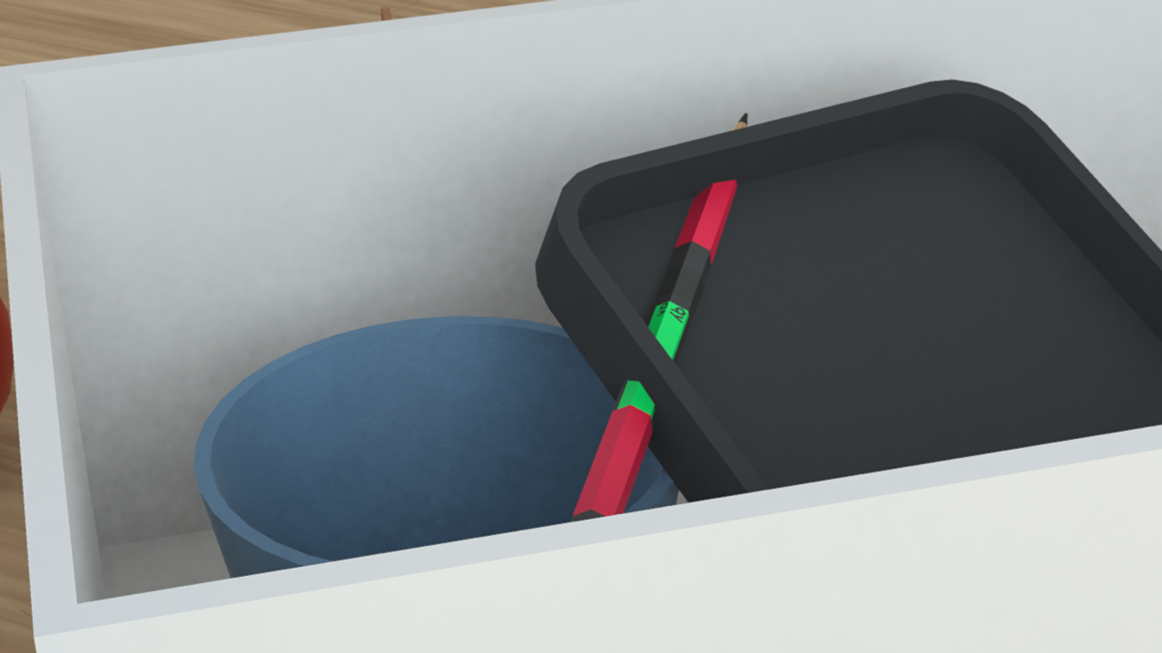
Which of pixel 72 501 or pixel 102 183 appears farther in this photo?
pixel 102 183

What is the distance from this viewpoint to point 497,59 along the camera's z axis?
0.501m

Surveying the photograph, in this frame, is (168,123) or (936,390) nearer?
(936,390)

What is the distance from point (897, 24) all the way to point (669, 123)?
0.055 m

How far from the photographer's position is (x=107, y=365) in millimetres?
513

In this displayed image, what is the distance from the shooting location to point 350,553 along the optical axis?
0.472 m

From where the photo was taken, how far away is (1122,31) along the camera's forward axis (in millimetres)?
535

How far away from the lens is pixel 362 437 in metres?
0.467

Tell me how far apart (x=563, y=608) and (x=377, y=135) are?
0.638ft

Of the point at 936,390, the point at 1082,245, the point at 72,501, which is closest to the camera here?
the point at 72,501

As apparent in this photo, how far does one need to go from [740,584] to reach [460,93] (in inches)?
7.64

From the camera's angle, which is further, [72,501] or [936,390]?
[936,390]

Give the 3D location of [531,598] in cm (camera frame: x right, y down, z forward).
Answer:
(-0.7, 3.8, 32.8)

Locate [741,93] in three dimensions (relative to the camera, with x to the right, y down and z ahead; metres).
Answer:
(0.035, -0.052, 0.519)

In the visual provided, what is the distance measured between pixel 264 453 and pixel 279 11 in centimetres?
40.3

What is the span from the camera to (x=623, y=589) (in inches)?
13.04

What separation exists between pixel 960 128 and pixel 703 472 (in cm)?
12.6

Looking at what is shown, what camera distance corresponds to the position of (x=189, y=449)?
20.79 inches

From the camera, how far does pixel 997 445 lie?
0.436m

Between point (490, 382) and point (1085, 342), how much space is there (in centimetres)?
11.8

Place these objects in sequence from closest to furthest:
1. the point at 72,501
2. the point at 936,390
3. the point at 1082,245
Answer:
the point at 72,501
the point at 936,390
the point at 1082,245

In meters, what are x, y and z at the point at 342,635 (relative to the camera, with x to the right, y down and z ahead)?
(-0.033, 0.043, 0.323)

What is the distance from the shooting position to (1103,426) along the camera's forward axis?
44.7 cm
